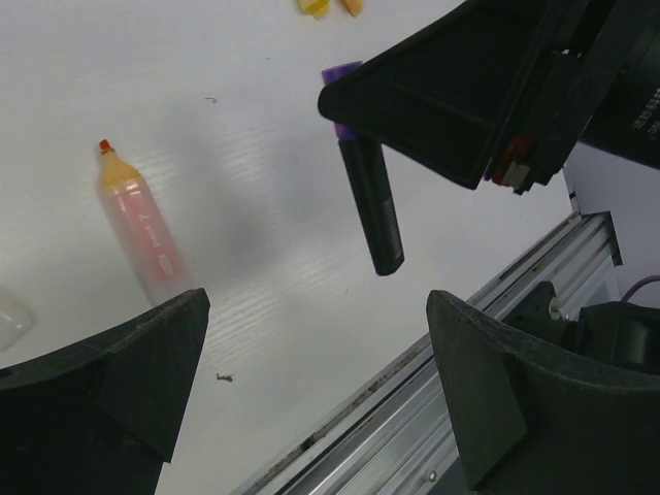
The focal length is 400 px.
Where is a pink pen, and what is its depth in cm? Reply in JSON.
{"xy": [140, 227], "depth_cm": 22.8}
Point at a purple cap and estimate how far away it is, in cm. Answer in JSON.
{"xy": [333, 74], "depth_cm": 17.6}
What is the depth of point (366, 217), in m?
0.20
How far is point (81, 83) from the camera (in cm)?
22.3
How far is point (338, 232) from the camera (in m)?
0.32
